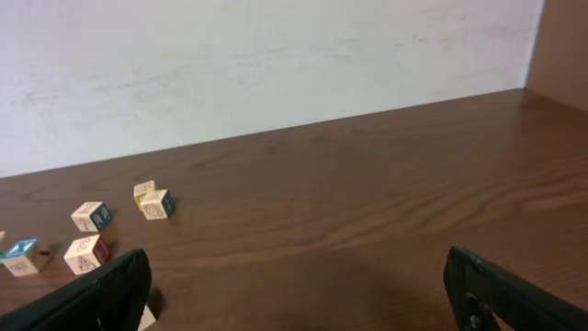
Q: Say the depth of the spot at (497, 275).
1. 73 mm 2. 120 mm
A: 1.
Q: Estimate how far from the lens the spot at (380, 293) is.
1. 130 mm 2. 270 mm 3. 63 mm
A: 2.
Q: How far does the spot at (534, 179) lie from the point of view of this shot?
1. 172 mm 2. 36 mm 3. 79 mm 4. 375 mm
A: 4.
Q: Depth comparison between the spot at (163, 143) and the spot at (254, 191): which is farther?
1. the spot at (254, 191) 2. the spot at (163, 143)
A: 2.
Q: Hey, which is nearer the camera, the spot at (311, 282) or the spot at (277, 81)?
1. the spot at (277, 81) 2. the spot at (311, 282)
A: 2.
Q: Estimate the real-world distance between the spot at (254, 191) and the spot at (380, 293).
1. 119 mm 2. 229 mm 3. 62 mm
A: 2.
